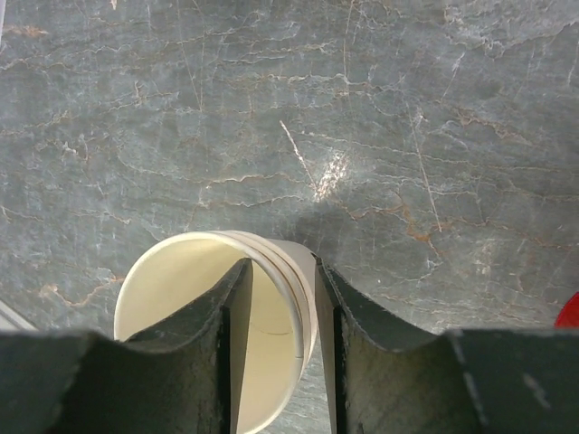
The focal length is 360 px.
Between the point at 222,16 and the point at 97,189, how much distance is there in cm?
20.9

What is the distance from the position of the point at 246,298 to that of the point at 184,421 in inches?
2.93

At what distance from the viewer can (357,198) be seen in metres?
0.26

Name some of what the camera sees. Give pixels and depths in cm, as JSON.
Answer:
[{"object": "paper cup", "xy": [172, 289], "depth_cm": 18.3}]

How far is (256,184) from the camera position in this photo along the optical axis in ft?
0.96

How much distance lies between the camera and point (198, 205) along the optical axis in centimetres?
31.6

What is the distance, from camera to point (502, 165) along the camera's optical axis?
226 mm

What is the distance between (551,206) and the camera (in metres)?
0.22

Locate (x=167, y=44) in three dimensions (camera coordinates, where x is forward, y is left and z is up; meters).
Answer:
(0.307, 0.105, 0.151)

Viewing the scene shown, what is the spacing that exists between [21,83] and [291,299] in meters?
0.41

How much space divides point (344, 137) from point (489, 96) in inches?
3.82

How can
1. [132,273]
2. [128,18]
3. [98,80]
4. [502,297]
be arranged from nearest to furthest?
[132,273]
[502,297]
[128,18]
[98,80]

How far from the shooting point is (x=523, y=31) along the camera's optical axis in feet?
0.70

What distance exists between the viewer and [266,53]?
0.28m

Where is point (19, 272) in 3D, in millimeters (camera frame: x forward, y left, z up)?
(425, 326, -67)

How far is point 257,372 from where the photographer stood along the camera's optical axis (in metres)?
0.19

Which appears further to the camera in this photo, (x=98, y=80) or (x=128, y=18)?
(x=98, y=80)

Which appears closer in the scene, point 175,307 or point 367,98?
point 175,307
